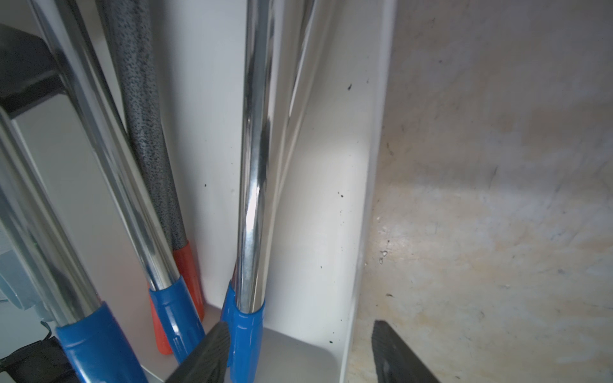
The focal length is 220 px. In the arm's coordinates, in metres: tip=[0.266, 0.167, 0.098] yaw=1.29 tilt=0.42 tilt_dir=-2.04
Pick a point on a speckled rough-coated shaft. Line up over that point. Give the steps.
Speckled rough-coated shaft: pixel (126, 20)
Spot straight below the gripper: (347, 230)
Gap right in the picture ~ -0.136 m
Gap up in the picture ~ 0.128 m
Picture right, in the arm's axes = (cos(yaw), sin(yaw)) = (cos(1.29), sin(1.29)) = (0.277, 0.961)
Picture up, in the arm's axes = (-sin(yaw), cos(yaw)) = (-0.961, 0.277)
Move = gap right * picture right + gap up * picture up = -0.136 * (0.277, 0.961) + 0.128 * (-0.961, 0.277) = (-0.161, -0.095) m
Goal = tip + move = (0.266, 0.167) + (-0.161, -0.095) = (0.105, 0.072) m
Distance to move = sqrt((-0.161)**2 + (-0.095)**2) = 0.187 m
Lined up before the move (within 0.02 m)? 0.187 >= 0.02, so no
